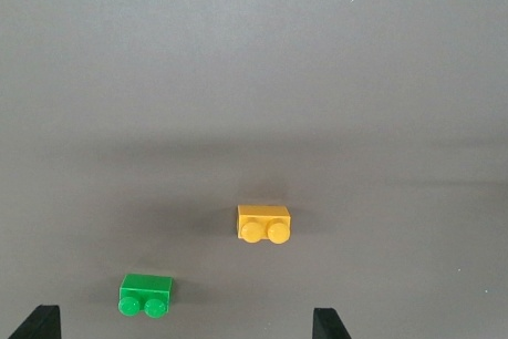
Q: L/R offset to the green brick from the tips? Reply in plain English.
A: 7.7 centimetres left to line up with the green brick.
Q: The green brick is how far from the camera? Reply in plain English.
A: I'd say 54.1 centimetres.
